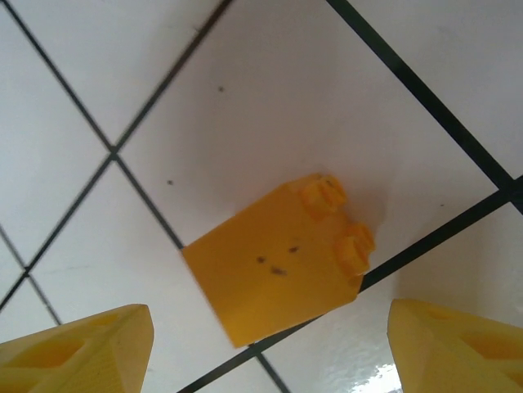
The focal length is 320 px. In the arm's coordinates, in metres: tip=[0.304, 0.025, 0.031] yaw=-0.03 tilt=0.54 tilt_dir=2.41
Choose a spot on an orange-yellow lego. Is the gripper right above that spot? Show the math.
Orange-yellow lego: at (276, 266)
Going straight down, the gripper lands at: (268, 319)
Gap right in the image ≈ 0.005 m
Gap up in the image ≈ 0.019 m
Image right, in the arm's axes = (cos(yaw), sin(yaw)) = (cos(-0.03), sin(-0.03)) = (1.000, -0.030)
Image up, in the arm's axes = (-sin(yaw), cos(yaw)) = (0.030, 1.000)
Move = gap right · image right + gap up · image up = 0.005 · (1.000, -0.030) + 0.019 · (0.030, 1.000) = (0.006, 0.019) m
Target = tip + move = (0.304, 0.025) + (0.006, 0.019) = (0.310, 0.044) m
Distance to move = √(0.006² + 0.019²) = 0.01992 m
Lined up (within 0.02 m)? 0.01992 < 0.02, so yes
